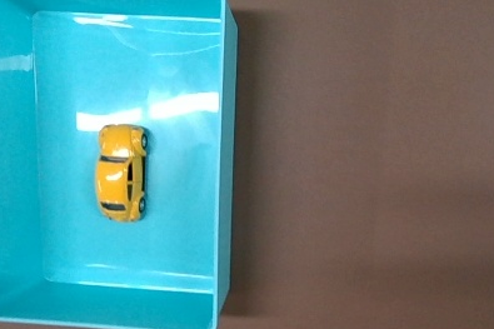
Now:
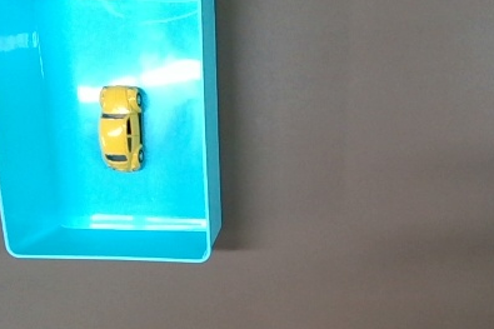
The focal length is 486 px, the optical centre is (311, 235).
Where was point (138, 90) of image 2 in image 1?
[144, 131]
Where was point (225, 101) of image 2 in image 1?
[243, 148]
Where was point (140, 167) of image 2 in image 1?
[141, 217]
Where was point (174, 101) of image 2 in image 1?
[184, 145]
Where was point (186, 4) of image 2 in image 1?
[207, 37]
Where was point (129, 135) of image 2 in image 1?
[130, 182]
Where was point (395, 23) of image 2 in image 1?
[442, 70]
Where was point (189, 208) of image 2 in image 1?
[195, 267]
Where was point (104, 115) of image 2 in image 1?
[103, 158]
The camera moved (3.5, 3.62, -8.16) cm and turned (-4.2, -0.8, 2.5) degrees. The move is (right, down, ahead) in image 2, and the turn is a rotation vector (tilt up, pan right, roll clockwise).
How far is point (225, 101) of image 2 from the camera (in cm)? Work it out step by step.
Match in image 1: (243, 148)
Lens distortion: small
Without the rotation = (243, 148) rotated by (4.2, 0.8, -2.5) degrees = (244, 114)
Disparity in x = 244 - 225 = 19 px
Pixels from centre = 244 - 311 = -67 px
Depth = (focal length × move right - pixels from centre × move ahead) / disparity = (486 × 3.5 - (-67) × (-8.16)) / 19 = (1701 - 546.72) / 19 = 1154.28 / 19 = 60.8 cm
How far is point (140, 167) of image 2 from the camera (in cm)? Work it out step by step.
Match in image 1: (141, 217)
Lens distortion: small
Without the rotation = (141, 217) rotated by (4.2, 0.8, -2.5) degrees = (146, 189)
Disparity in y = 189 - 167 = 22 px
Pixels from centre = 189 - 235 = -46 px
Depth = (focal length × move down - pixels from centre × move ahead) / disparity = (486 × 3.62 - (-46) × (-8.16)) / 22 = (1759.32 - 375.36) / 22 = 1383.96 / 22 = 62.9 cm
